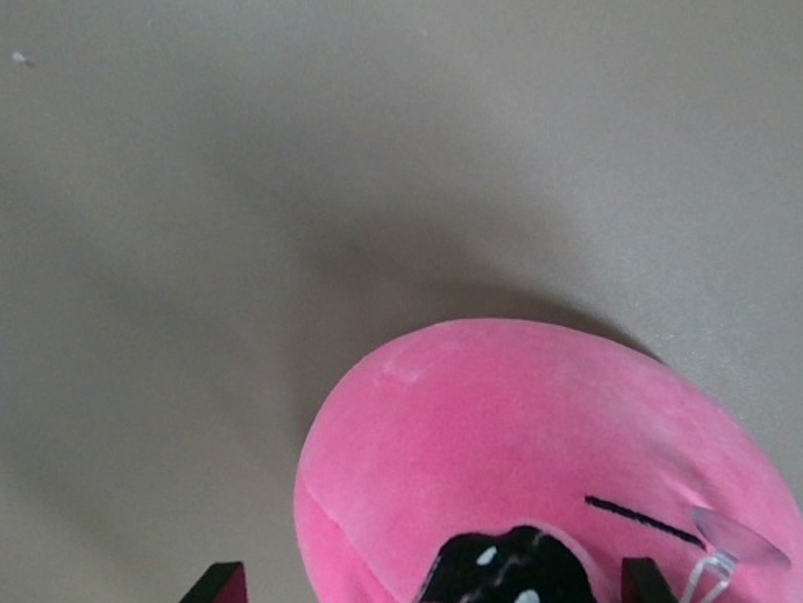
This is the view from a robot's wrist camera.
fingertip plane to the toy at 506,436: 5.2 centimetres
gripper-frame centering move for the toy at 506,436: 2.1 centimetres right, 2.2 centimetres up
